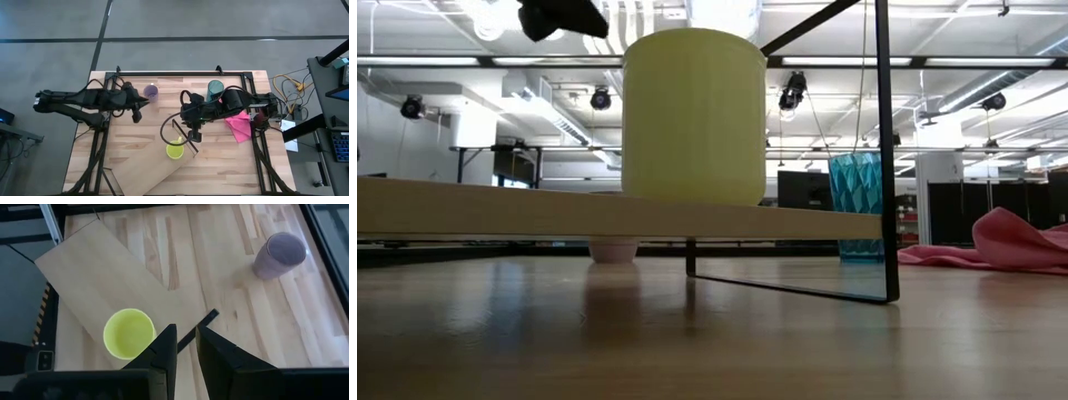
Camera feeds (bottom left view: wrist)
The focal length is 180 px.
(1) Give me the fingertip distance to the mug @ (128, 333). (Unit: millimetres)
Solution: 289 millimetres in a straight line.
